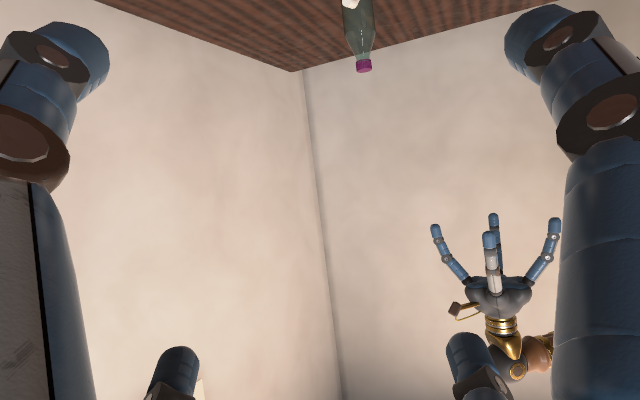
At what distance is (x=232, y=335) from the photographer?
1459 millimetres

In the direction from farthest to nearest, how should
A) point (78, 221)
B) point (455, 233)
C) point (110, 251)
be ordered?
point (455, 233) > point (110, 251) > point (78, 221)

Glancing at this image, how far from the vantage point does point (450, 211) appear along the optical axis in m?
1.871

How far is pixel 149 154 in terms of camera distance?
1191 mm

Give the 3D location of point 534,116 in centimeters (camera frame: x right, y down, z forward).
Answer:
(93.4, -36.4, 167.2)

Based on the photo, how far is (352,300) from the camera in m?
2.159

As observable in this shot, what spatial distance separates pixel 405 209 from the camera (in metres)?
1.968

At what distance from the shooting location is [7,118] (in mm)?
76

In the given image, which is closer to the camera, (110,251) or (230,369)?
(110,251)

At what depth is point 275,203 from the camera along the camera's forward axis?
1.795 m

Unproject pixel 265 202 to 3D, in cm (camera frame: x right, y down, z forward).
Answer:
(-24.5, 1.1, 172.3)

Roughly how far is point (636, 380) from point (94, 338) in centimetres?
118.1

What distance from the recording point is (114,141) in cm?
108.9

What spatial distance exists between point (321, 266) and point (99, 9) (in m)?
1.544

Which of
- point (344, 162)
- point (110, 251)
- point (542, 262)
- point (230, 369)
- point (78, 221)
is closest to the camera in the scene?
point (542, 262)

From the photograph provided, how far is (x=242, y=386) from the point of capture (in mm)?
1486

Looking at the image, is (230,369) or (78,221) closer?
(78,221)

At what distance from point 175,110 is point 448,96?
48.36 inches

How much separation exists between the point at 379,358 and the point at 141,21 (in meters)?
1.924

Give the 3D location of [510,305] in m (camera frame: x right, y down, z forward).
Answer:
(0.363, 0.201, 0.730)

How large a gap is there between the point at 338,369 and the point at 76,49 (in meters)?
2.374

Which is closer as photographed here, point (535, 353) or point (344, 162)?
point (535, 353)

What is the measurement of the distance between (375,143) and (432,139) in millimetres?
290
